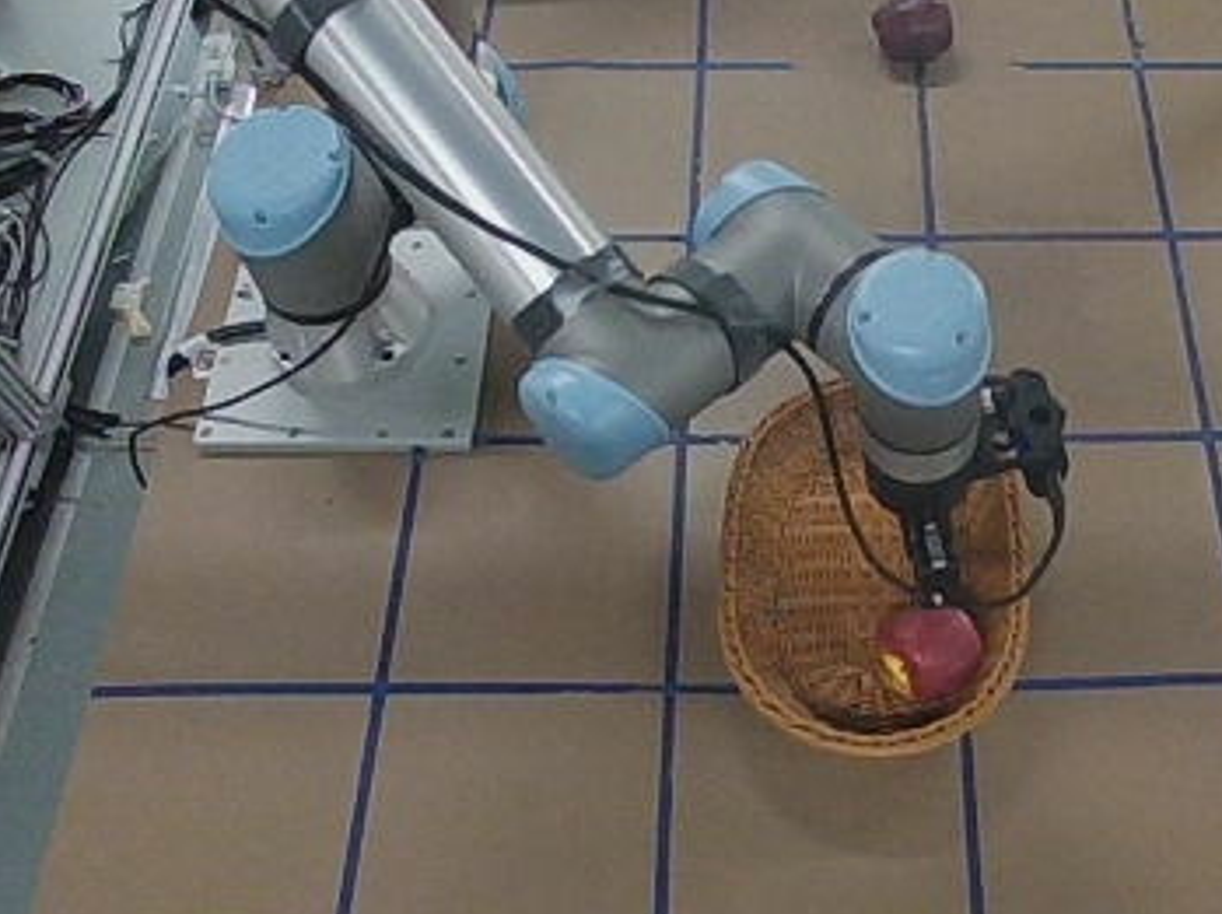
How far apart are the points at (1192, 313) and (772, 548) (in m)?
0.49
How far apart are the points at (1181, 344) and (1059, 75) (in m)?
0.37
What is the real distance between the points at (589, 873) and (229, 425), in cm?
54.1
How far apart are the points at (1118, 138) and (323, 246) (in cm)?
80.8
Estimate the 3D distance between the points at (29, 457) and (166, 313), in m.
0.36
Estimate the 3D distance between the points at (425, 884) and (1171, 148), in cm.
101.9
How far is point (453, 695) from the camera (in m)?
1.06
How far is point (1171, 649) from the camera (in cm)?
107.5
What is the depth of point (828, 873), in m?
0.99
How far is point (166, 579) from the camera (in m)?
1.11
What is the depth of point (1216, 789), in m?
1.02
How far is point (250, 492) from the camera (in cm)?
115.6
